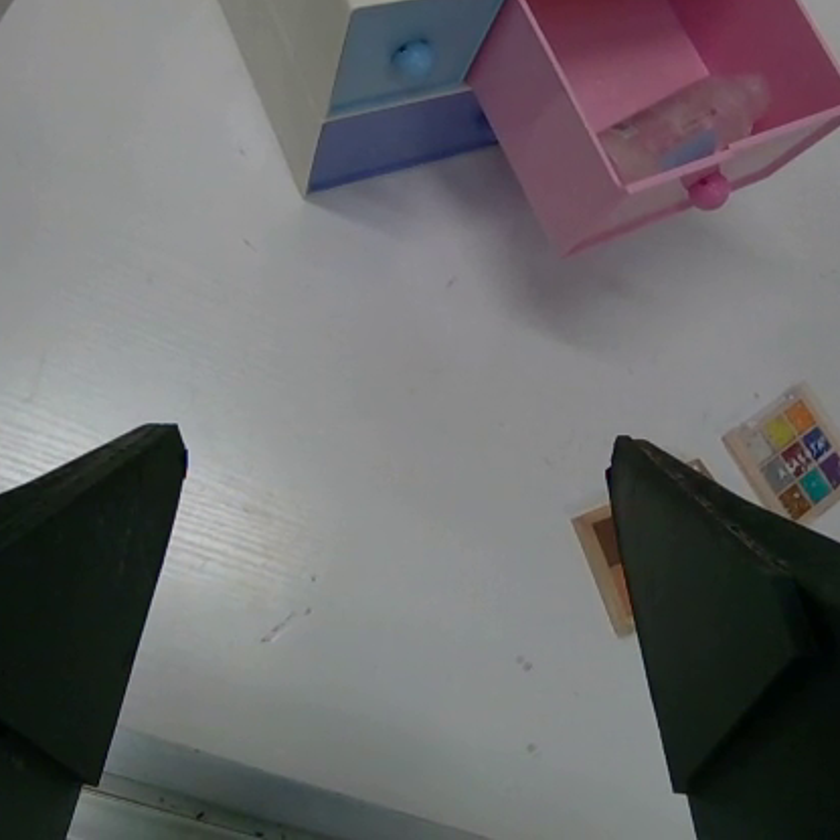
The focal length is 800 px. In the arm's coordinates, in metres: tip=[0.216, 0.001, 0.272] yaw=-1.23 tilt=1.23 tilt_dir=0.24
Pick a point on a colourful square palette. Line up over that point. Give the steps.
Colourful square palette: at (794, 456)
Going straight down, the gripper lands at: (267, 562)
Offset right in the image ≈ 0.314 m
Offset up in the image ≈ 0.071 m
Image right, in the arm's axes = (cos(yaw), sin(yaw)) = (cos(-1.23), sin(-1.23)) = (0.334, -0.942)
Image up, in the arm's axes = (-sin(yaw), cos(yaw)) = (0.942, 0.334)
Move = offset right × image right + offset up × image up = 0.314 × (0.334, -0.942) + 0.071 × (0.942, 0.334) = (0.172, -0.272) m
Target = tip + move = (0.216, 0.001) + (0.172, -0.272) = (0.388, -0.271) m
Length of the move = √(0.172² + (-0.272)²) = 0.322 m
Lined up before the move (within 0.02 m)? 0.322 ≥ 0.02, so no
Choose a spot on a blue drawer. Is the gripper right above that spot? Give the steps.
Blue drawer: at (430, 130)
Going straight down, the gripper lands at: (267, 562)
Offset right in the image ≈ 0.068 m
Offset up in the image ≈ 0.231 m
Image right, in the arm's axes = (cos(yaw), sin(yaw)) = (cos(-1.23), sin(-1.23)) = (0.334, -0.942)
Image up, in the arm's axes = (-sin(yaw), cos(yaw)) = (0.942, 0.334)
Move = offset right × image right + offset up × image up = 0.068 × (0.334, -0.942) + 0.231 × (0.942, 0.334) = (0.240, 0.013) m
Target = tip + move = (0.216, 0.001) + (0.240, 0.013) = (0.456, 0.014) m
Length of the move = √(0.240² + 0.013²) = 0.240 m
Lined up (within 0.02 m)? 0.240 ≥ 0.02, so no
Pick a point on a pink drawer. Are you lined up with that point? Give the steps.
Pink drawer: at (588, 49)
Going straight down, the gripper lands at: (267, 562)
Offset right in the image ≈ 0.142 m
Offset up in the image ≈ 0.263 m
Image right, in the arm's axes = (cos(yaw), sin(yaw)) = (cos(-1.23), sin(-1.23)) = (0.334, -0.942)
Image up, in the arm's axes = (-sin(yaw), cos(yaw)) = (0.942, 0.334)
Move = offset right × image right + offset up × image up = 0.142 × (0.334, -0.942) + 0.263 × (0.942, 0.334) = (0.295, -0.046) m
Target = tip + move = (0.216, 0.001) + (0.295, -0.046) = (0.511, -0.045) m
Length of the move = √(0.295² + (-0.046)²) = 0.299 m
Lined up (within 0.02 m)? 0.299 ≥ 0.02, so no
